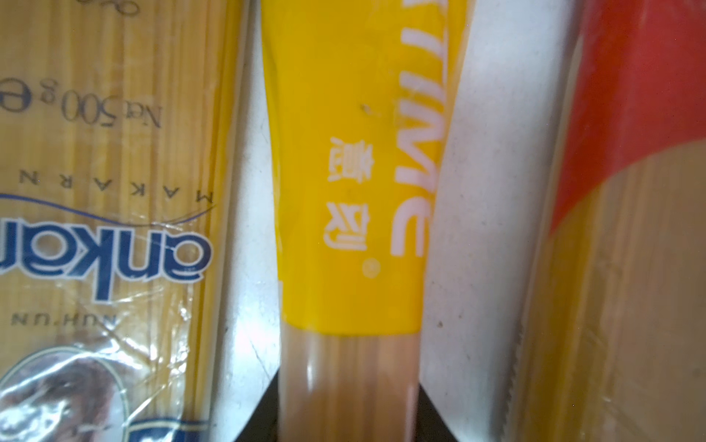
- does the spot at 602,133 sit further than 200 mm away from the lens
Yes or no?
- No
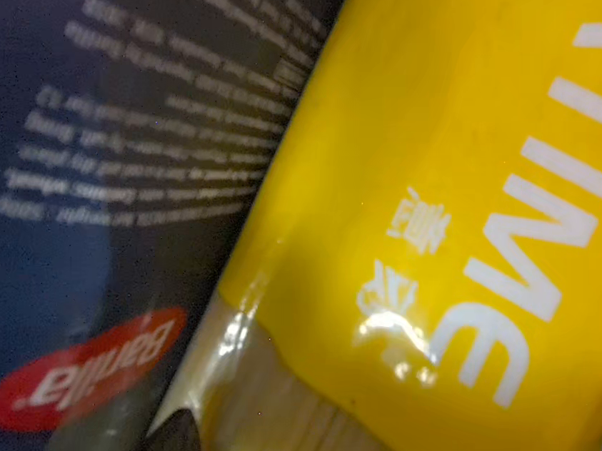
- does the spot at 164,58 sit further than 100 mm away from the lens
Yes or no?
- No
